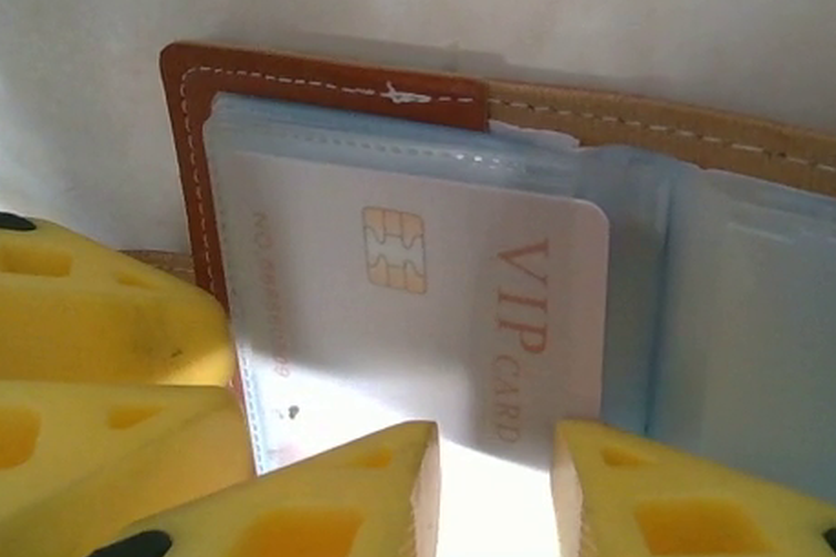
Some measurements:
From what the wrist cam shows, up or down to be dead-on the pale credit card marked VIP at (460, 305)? Up, in the image.
